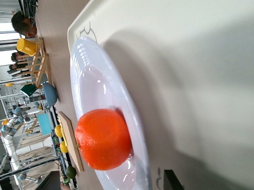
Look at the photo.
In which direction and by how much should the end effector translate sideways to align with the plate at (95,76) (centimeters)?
The lateral shift required before the jaws line up with the plate at (95,76) is 2.7 cm left.
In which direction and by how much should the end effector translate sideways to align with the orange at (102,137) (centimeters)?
The lateral shift required before the jaws line up with the orange at (102,137) is 1.1 cm left.
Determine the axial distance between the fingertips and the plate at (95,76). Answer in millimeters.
Ignoring sideways offset, the plate at (95,76) is ahead of the fingertips along the approach axis by 90 mm.
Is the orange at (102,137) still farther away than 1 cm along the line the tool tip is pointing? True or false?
True.
